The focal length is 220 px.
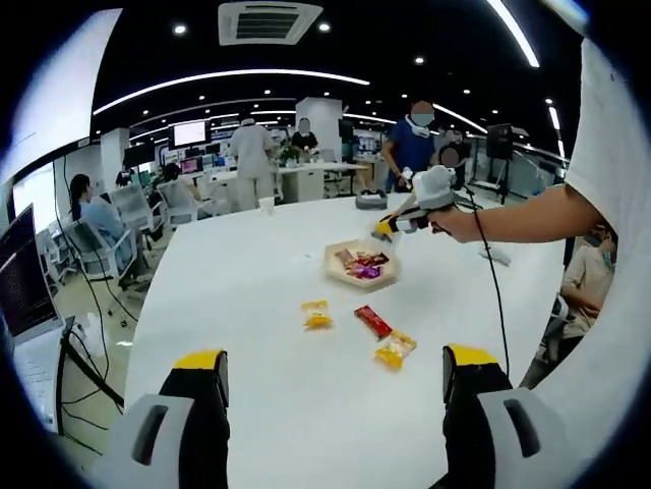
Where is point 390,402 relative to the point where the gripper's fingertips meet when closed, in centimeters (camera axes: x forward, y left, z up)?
(11.8, -8.6, -16.6)

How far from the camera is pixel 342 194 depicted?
4.253 metres

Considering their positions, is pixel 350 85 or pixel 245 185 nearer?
pixel 245 185

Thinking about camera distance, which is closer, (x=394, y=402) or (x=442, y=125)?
(x=394, y=402)

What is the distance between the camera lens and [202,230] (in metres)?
0.819

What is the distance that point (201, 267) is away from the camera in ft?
1.826

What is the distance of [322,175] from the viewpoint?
294.7 cm

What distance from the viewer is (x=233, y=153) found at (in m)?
2.046

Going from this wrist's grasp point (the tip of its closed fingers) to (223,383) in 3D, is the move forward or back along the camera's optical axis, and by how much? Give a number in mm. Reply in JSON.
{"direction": "back", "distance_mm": 44}

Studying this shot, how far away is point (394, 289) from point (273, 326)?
0.928 ft

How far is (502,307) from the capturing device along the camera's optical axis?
0.396m

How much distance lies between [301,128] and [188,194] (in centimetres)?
284.3

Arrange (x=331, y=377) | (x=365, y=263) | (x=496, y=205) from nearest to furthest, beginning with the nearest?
(x=331, y=377) < (x=365, y=263) < (x=496, y=205)

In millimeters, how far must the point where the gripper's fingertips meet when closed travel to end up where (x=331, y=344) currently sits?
248

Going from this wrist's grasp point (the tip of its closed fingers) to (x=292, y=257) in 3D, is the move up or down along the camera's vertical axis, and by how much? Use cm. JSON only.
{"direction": "up", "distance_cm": 3.0}

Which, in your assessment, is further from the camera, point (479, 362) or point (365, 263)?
point (365, 263)

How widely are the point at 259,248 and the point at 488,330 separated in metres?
0.674

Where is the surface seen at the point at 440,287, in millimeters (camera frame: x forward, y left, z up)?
(484, -273, -94)

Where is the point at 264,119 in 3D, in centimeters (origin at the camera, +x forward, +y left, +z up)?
(537.1, 198.2, 388.3)

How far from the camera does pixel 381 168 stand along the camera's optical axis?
4.438 m

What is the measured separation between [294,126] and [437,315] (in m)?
6.413

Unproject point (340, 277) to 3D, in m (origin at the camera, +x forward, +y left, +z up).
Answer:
(0.502, -0.021, -0.064)

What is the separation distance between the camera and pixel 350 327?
1.255 ft

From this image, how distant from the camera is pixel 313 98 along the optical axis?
482.2cm

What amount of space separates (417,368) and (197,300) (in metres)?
0.480

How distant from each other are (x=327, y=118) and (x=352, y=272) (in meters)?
5.869

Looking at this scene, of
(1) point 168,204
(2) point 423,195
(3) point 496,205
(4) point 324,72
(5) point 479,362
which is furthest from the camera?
(4) point 324,72
